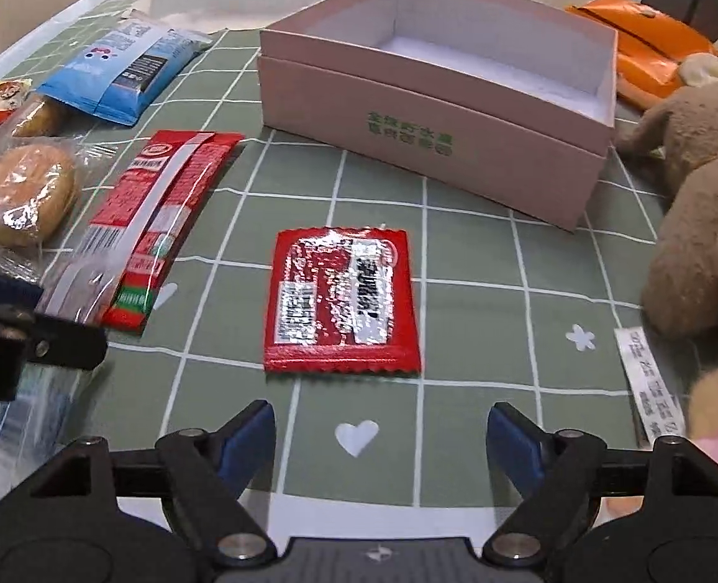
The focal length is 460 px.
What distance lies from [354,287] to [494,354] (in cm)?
6.4

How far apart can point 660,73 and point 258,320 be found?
0.359 meters

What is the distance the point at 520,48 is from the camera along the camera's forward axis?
32.9 cm

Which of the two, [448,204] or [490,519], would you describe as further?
[448,204]

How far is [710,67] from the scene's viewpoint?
0.222 meters

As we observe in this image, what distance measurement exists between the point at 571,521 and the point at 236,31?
46.5 centimetres

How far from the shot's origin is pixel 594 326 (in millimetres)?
191

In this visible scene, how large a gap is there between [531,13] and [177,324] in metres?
0.344

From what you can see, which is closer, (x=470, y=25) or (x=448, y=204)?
(x=448, y=204)

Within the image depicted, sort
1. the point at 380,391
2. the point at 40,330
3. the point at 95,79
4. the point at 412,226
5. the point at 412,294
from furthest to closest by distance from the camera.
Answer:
the point at 95,79, the point at 412,226, the point at 412,294, the point at 380,391, the point at 40,330

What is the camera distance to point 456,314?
0.193m

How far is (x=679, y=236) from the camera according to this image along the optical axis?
0.171 metres

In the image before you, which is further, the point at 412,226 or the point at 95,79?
the point at 95,79

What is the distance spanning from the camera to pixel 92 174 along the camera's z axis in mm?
251

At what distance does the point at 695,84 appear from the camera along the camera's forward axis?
22.6 cm

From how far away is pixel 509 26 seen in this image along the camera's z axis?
1.056 ft

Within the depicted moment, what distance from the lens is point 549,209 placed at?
226mm

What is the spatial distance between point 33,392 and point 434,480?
0.554ft

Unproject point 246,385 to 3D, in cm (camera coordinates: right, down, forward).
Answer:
(-4.3, 3.6, 17.1)

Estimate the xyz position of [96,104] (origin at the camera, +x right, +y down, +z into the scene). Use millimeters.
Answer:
(-192, -136, 278)

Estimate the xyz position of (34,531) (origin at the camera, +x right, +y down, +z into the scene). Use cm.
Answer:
(-4.8, 3.4, 4.8)

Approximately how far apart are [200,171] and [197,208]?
20 millimetres

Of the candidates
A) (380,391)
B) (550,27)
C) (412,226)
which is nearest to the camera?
(380,391)
